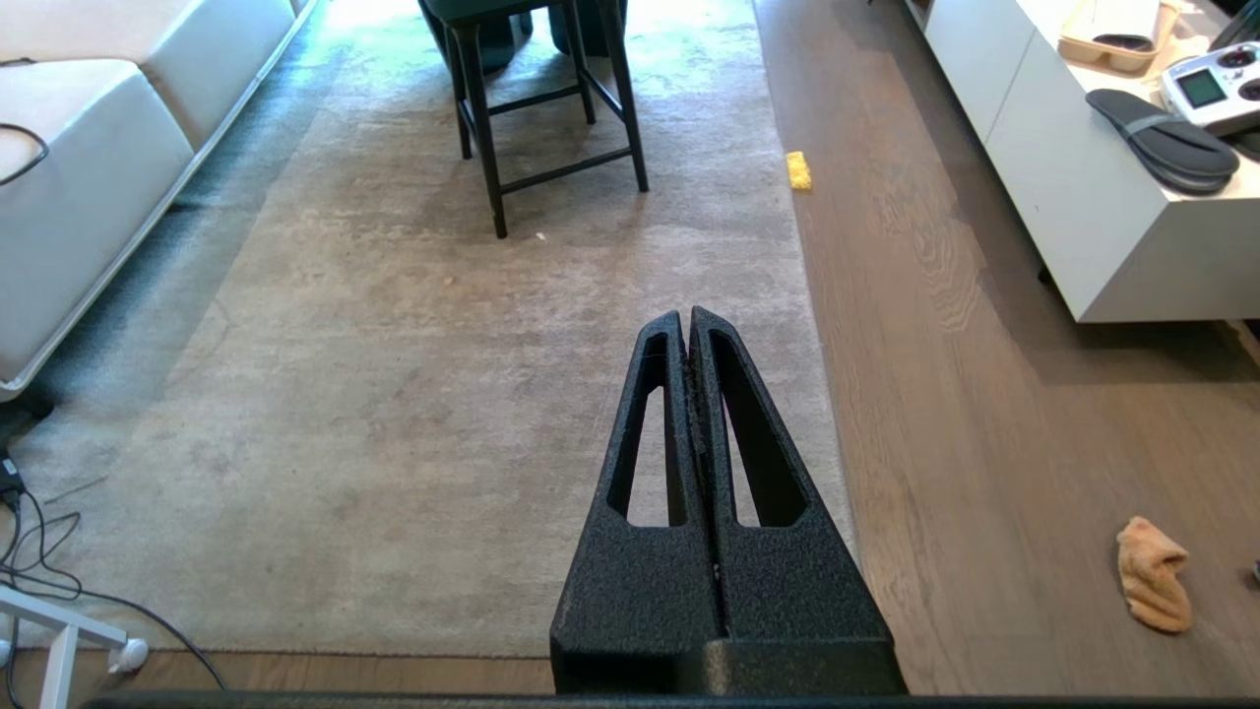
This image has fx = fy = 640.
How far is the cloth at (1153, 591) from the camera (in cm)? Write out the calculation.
Actual size ≈ 16.9 cm
Edge pixels: (1150, 521), (1156, 630)
Size in pixels = √((1156 − 1150)² + (630 − 521)²) = 109 px
Depth = focal length × actual size / size in pixels = 640 × 16.9 / 109 = 99.2 cm
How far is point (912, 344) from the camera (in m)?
1.35
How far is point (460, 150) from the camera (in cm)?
185.9
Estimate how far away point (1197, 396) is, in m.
1.24
